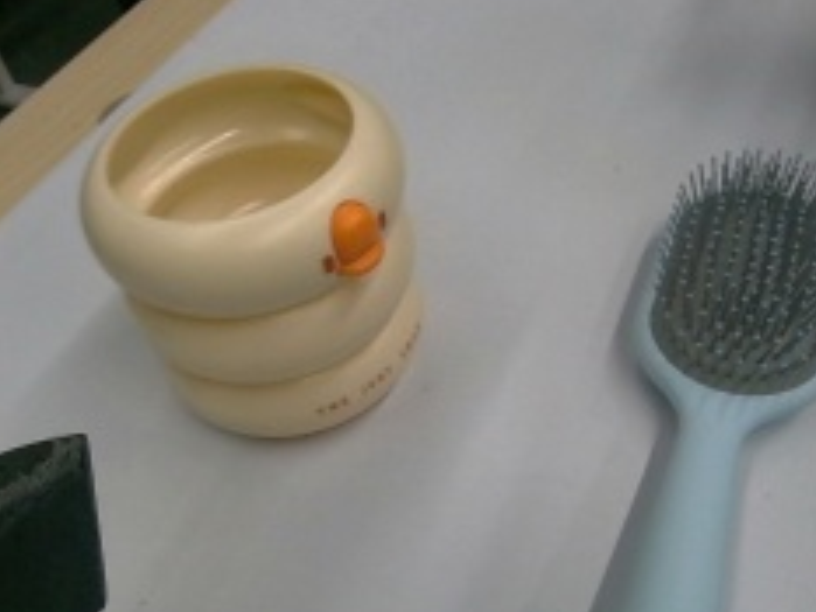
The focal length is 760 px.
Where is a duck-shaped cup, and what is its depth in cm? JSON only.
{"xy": [257, 243], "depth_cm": 20.9}
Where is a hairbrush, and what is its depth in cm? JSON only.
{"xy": [716, 417], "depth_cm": 24.9}
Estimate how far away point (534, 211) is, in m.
0.34
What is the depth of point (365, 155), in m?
0.22
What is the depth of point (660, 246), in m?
0.32
